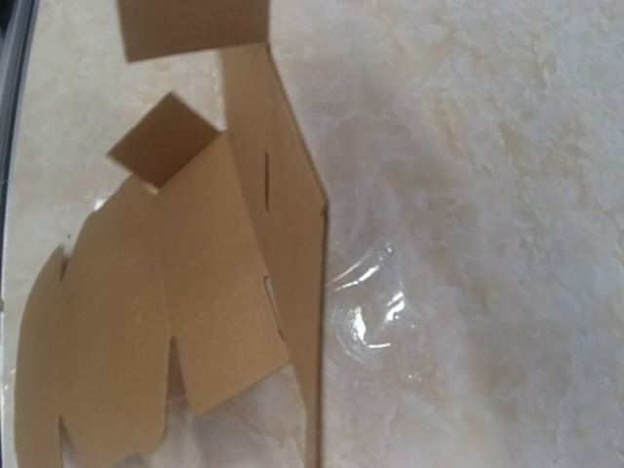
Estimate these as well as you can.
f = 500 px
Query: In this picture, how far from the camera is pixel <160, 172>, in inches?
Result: 11.2 in
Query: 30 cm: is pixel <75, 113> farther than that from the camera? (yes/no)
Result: Yes
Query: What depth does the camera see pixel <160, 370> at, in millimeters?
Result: 222 mm
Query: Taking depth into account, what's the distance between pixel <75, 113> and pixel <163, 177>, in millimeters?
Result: 198 mm
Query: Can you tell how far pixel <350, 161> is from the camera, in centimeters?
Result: 39.4 cm
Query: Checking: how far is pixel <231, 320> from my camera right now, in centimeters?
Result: 20.9 cm
